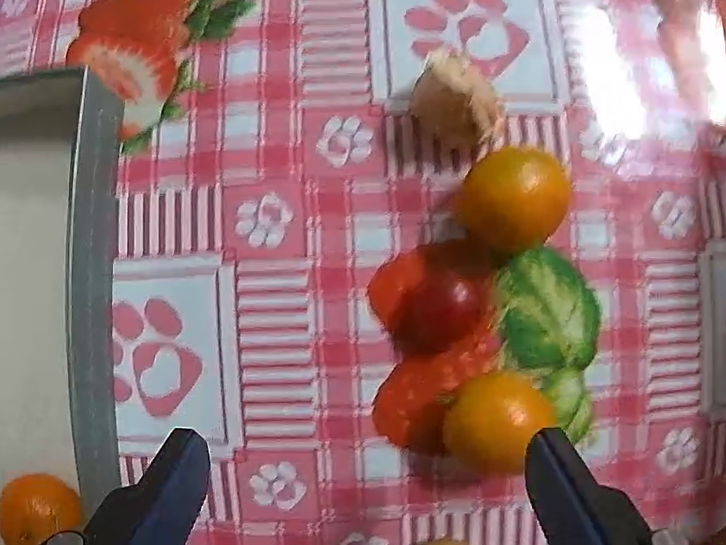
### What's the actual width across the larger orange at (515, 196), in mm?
33 mm

